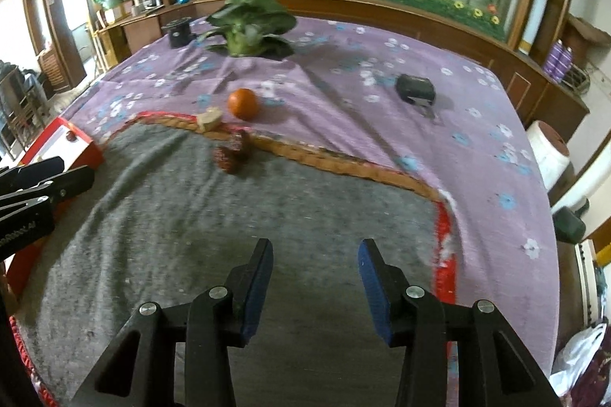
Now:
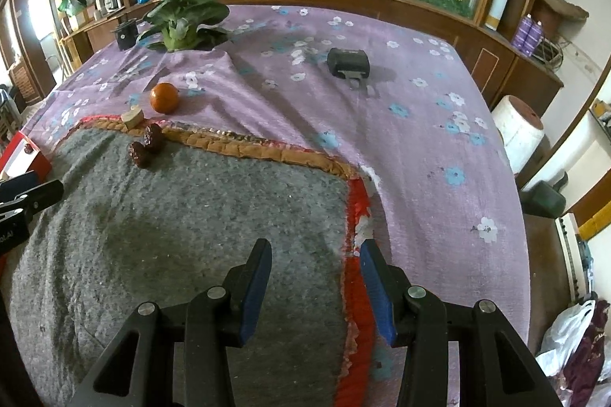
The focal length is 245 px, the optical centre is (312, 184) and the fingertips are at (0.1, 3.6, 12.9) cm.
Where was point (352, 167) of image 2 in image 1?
[433, 190]
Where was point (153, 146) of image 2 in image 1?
[243, 152]
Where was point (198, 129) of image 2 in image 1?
[289, 141]
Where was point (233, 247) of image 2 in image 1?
[339, 258]
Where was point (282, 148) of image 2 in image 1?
[377, 169]
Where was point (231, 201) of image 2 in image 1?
[332, 215]
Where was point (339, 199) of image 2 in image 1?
[429, 218]
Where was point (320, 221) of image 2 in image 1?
[412, 237]
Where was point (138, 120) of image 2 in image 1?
[217, 123]
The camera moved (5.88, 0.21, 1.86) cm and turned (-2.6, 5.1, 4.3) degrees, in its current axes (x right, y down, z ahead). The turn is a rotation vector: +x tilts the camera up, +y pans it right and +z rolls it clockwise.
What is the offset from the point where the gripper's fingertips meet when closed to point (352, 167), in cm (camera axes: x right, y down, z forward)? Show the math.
Same point in image 1: (433, 190)
Lens distortion: too large to triangulate
Depth by eye: about 18.4 cm
Right of the camera = (x - centre x) * depth / focal length = (352 - 312) * 18.4 / 245 = 3.0 cm
Down from the camera = (y - centre y) * depth / focal length = (167 - 184) * 18.4 / 245 = -1.3 cm
From the fingertips = (right, down, depth) - fingertips = (3.0, -1.3, 18.4) - (0.1, 3.6, 12.9) = (2.9, -4.9, 5.5) cm
Would the fingertips close on that exact spot? no
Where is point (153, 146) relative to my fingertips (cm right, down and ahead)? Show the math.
Same point in image 1: (243, 152)
Lens distortion: too large to triangulate
Depth by eye: about 18.0 cm
Right of the camera: about -14.0 cm
Down from the camera: about -3.4 cm
From the fingertips = (right, down, depth) - fingertips = (-14.0, -3.4, 18.0) - (0.1, 3.6, 12.9) = (-14.1, -7.0, 5.1) cm
Would the fingertips close on that exact spot? no
